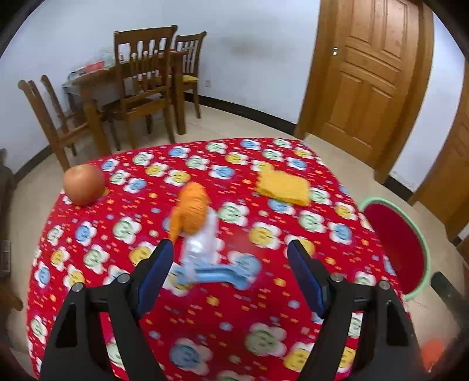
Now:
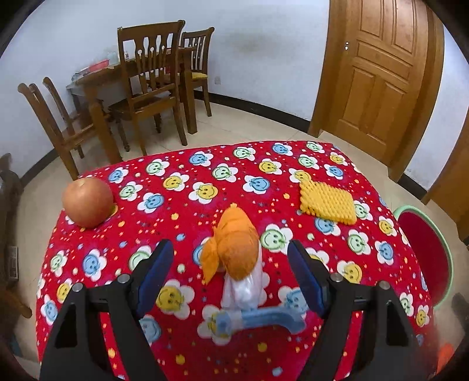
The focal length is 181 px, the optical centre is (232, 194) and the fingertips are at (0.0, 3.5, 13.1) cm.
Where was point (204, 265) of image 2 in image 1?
[171, 230]
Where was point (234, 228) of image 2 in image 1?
[189, 195]
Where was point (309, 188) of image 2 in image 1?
[268, 175]
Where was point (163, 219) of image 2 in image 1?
[144, 197]
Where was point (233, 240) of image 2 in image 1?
[186, 203]
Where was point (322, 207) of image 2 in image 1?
[278, 191]
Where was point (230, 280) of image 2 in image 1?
[186, 238]
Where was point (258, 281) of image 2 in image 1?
[208, 241]
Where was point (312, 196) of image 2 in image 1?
[269, 182]
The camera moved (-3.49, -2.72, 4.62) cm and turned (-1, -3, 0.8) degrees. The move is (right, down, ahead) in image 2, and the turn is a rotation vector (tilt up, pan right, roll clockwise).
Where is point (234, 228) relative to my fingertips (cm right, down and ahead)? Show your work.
Same point in image 1: (189, 195)
Lens distortion: small
Without the rotation = (189, 195) rotated by (1, 3, -0.8) degrees = (199, 192)
Disparity in y = 192 − 228 = -36 px
Pixels from centre = 192 − 194 = -2 px
Depth = (focal length × move down − pixels from centre × move ahead) / disparity = (181 × (-2.72) − (-2) × 4.62) / (-36) = (-492.32 − (-9.24)) / (-36) = -483.08 / (-36) = 13.4 cm
Right of the camera = (x − centre x) × depth / focal length = (234 − 232) × 13.4 / 181 = 0.1 cm
Down from the camera = (y − centre y) × depth / focal length = (228 − 194) × 13.4 / 181 = 2.5 cm
From the fingertips = (right, down, depth) − fingertips = (0.1, 2.5, 13.4) − (0.0, 3.5, 13.1) = (0.1, -1.0, 0.3) cm
Between the fingers? maybe
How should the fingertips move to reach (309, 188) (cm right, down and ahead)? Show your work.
Same point in image 1: (268, 175)
Lens distortion: too large to triangulate
Depth by eye ≈ 22.3 cm
Right of the camera ≈ 10.1 cm
Down from the camera ≈ -0.8 cm
From the fingertips = (right, down, depth) − fingertips = (10.1, -0.8, 22.3) − (0.0, 3.5, 13.1) = (10.1, -4.3, 9.2) cm
Between the fingers? no
